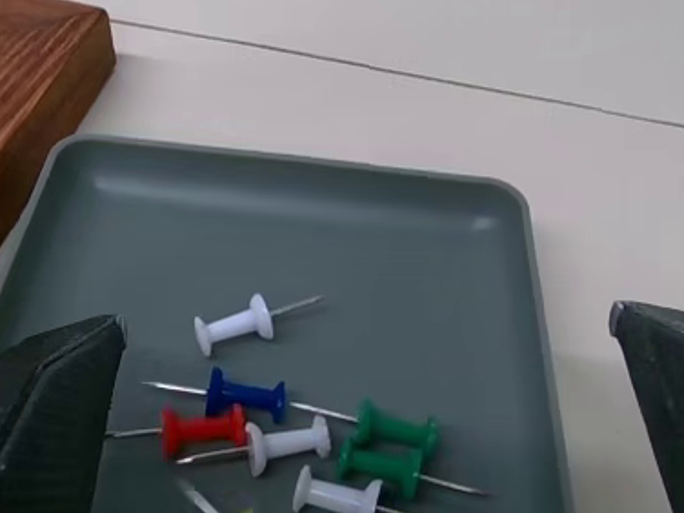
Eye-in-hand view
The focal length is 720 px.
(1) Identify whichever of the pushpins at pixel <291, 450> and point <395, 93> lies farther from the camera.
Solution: point <395, 93>
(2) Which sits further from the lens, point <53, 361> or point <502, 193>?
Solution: point <502, 193>
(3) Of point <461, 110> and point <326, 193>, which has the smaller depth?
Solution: point <326, 193>
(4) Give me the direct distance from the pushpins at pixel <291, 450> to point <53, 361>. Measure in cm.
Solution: 6
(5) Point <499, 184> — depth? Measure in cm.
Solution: 16
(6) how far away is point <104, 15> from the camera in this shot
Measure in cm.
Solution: 17
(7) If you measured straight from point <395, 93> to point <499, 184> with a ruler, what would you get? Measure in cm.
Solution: 5
